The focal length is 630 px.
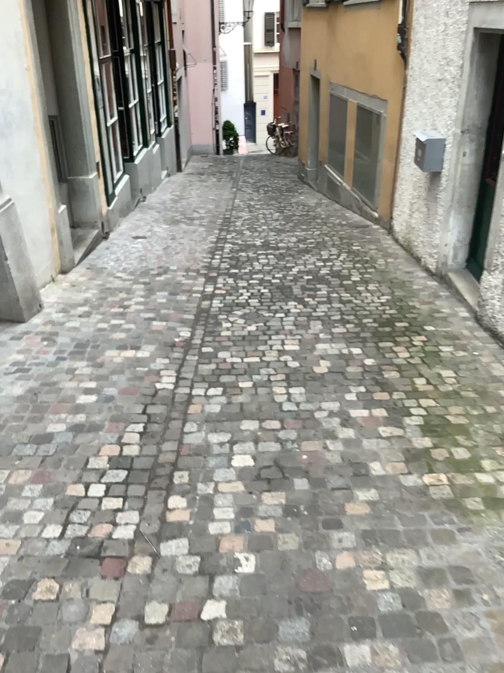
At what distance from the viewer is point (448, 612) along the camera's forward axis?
1983 millimetres

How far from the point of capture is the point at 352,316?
4.70m

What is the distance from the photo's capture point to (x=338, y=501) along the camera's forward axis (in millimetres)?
2538

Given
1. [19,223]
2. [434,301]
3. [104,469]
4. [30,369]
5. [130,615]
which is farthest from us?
[434,301]

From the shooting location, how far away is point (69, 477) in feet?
8.92

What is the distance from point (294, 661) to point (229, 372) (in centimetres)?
210

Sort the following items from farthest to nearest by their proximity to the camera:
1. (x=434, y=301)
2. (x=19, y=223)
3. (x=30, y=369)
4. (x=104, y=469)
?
(x=434, y=301) > (x=19, y=223) > (x=30, y=369) > (x=104, y=469)

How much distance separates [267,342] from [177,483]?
1.68 m

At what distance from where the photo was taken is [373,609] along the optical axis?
2006 mm

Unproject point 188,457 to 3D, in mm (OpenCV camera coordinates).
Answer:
(-292, 558, 2899)

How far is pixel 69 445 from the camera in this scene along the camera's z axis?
9.73 ft

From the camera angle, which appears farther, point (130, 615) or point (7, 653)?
point (130, 615)

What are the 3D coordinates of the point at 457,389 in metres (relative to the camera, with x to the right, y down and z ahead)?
(1.13, 0.29, 3.47)

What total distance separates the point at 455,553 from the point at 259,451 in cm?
101

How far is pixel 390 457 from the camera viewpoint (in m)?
2.83

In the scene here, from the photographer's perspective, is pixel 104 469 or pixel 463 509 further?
pixel 104 469

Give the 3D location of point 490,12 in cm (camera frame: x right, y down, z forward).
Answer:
(160, -218, 427)

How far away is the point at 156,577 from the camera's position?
7.12 ft

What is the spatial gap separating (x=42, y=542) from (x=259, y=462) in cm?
98

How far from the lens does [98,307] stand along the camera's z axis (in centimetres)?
482

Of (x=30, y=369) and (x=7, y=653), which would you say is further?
(x=30, y=369)

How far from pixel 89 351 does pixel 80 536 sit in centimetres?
185

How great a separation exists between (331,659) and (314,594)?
0.26 metres
